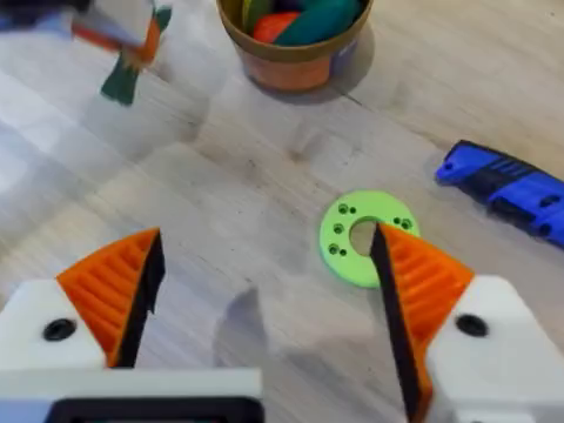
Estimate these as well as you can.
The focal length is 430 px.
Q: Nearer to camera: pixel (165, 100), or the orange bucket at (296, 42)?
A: the orange bucket at (296, 42)
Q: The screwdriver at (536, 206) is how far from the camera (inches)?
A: 14.9 inches
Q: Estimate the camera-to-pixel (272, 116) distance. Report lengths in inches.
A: 17.6 inches
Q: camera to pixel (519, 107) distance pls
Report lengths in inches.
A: 17.4 inches
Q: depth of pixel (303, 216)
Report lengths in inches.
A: 16.6 inches
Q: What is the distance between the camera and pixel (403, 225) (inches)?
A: 16.0 inches
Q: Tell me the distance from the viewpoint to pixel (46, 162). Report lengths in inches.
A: 17.4 inches
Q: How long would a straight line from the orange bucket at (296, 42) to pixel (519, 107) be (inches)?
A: 9.5 inches
